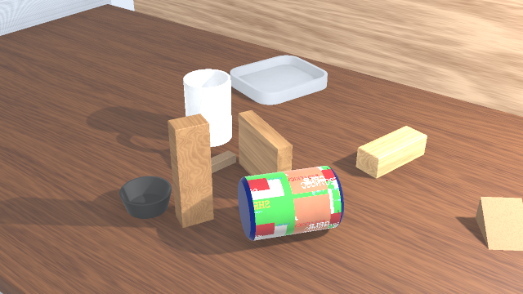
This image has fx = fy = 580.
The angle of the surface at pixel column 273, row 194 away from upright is 55°.
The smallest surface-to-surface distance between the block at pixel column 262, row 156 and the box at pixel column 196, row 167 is 8.5 cm.
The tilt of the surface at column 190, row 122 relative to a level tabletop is 1°.
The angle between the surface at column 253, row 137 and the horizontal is 90°.
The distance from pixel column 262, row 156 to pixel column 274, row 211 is 12.3 cm.
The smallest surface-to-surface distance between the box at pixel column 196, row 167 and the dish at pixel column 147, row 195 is 1.1 cm.
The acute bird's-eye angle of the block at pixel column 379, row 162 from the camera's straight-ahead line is 51°.
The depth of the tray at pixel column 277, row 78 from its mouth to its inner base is 1.7 cm.
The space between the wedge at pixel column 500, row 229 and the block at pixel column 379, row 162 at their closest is 13.4 cm.
